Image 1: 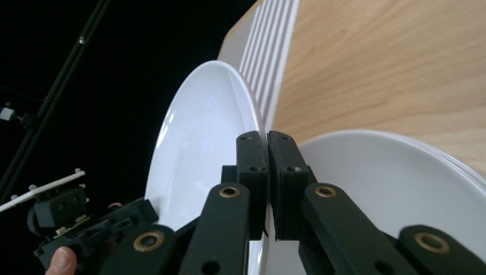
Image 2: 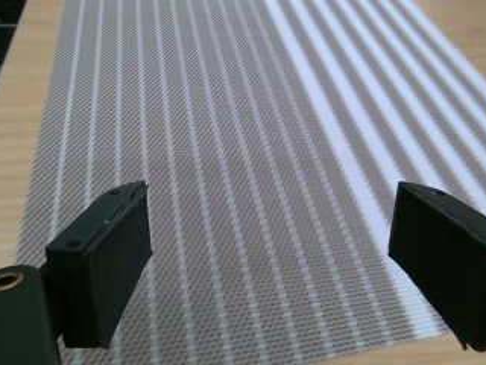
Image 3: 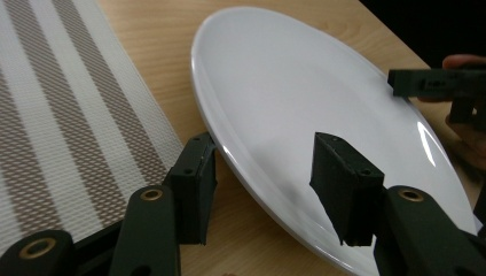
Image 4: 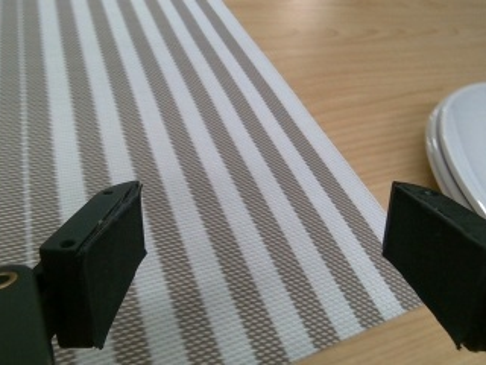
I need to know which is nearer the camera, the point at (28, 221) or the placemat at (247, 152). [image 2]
point at (28, 221)
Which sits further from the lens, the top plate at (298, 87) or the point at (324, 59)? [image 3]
point at (324, 59)
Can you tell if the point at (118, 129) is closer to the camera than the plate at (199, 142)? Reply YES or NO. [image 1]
NO
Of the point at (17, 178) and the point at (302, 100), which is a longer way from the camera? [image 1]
point at (17, 178)
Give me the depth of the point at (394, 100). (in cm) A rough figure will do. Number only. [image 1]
17
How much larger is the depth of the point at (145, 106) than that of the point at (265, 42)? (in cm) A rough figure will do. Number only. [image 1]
77
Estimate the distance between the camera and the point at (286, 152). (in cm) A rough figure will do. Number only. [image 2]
18
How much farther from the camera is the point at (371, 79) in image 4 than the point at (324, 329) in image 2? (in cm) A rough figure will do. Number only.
13
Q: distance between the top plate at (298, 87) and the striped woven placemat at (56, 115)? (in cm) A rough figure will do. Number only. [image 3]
15
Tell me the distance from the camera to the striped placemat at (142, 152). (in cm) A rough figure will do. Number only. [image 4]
17
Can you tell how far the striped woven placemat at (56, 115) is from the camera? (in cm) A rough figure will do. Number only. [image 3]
12
